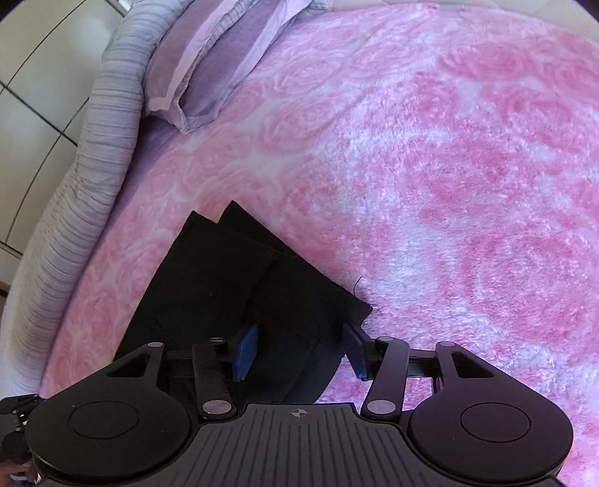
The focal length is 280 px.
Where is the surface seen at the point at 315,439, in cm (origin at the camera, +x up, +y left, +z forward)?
(-3.6, -0.4, 4.8)

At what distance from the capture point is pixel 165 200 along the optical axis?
0.439m

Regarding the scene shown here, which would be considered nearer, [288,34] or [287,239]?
[287,239]

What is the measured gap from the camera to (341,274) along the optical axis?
228 mm

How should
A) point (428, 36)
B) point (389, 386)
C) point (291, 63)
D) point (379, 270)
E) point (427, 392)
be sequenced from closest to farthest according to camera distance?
point (389, 386) → point (427, 392) → point (379, 270) → point (428, 36) → point (291, 63)

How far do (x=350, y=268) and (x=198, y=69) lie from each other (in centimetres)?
46.5

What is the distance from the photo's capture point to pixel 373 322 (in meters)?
0.197

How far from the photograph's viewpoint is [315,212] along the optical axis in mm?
267

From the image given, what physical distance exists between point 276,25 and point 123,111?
35.3 centimetres

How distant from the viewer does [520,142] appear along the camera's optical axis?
18.3cm

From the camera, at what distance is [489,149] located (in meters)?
0.198

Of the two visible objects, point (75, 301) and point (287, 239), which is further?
point (75, 301)

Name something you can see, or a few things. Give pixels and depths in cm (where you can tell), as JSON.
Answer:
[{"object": "grey striped bedcover", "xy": [94, 157], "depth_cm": 44.2}, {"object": "pink rose-patterned blanket", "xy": [431, 169], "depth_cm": 22.3}, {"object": "black folded garment", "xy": [232, 285]}, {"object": "lilac pillow", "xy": [210, 64], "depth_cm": 42.2}, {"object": "pale tiled floor", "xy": [34, 75]}]

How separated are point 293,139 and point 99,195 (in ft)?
1.393

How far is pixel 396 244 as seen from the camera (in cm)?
21.4

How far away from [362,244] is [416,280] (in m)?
0.056

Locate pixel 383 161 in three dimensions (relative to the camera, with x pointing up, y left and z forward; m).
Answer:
(0.095, -0.085, 0.253)

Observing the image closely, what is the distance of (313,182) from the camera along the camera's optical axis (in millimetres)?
285
